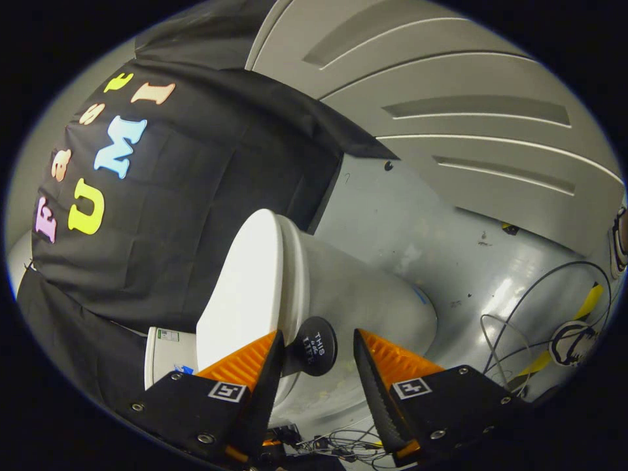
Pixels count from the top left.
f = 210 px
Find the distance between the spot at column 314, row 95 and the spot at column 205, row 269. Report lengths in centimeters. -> approx 110.7 cm
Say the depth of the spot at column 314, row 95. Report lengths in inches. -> I'd estimate 9.2 in.
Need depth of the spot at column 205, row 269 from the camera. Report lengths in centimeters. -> Roughly 106.2 cm.
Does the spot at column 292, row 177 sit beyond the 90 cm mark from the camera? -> Yep
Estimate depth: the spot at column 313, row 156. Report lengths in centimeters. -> 116.4 cm or so.
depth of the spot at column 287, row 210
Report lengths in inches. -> Looks like 46.8 in.
